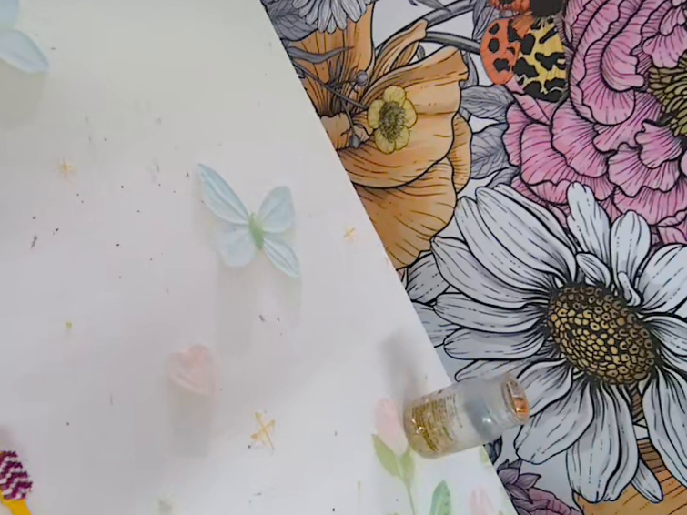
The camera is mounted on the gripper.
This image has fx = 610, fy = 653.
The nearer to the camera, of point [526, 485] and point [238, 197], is point [238, 197].
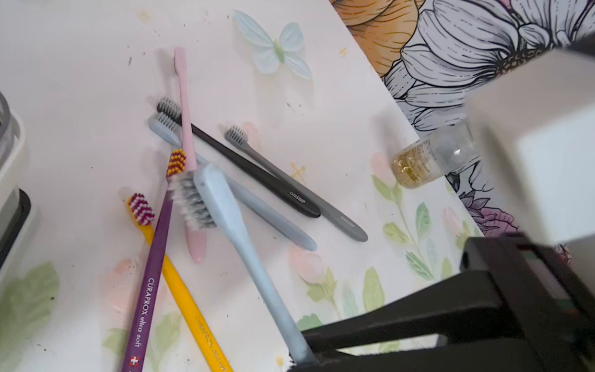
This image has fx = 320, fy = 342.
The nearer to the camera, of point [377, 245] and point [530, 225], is point [530, 225].
